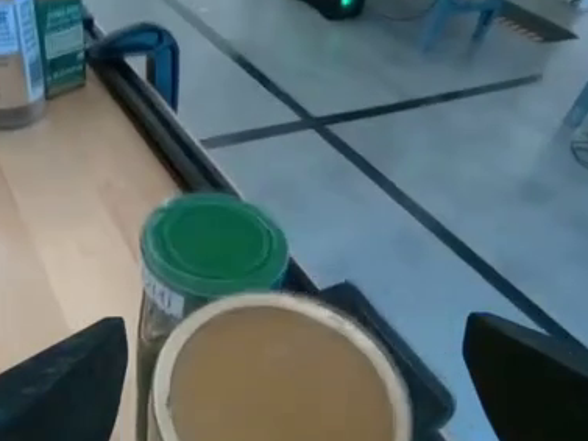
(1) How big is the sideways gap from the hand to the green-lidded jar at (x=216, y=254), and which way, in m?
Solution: For the green-lidded jar at (x=216, y=254): 0.019 m left.
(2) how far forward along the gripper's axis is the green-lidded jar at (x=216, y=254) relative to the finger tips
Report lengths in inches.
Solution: Close to 1.7 in.
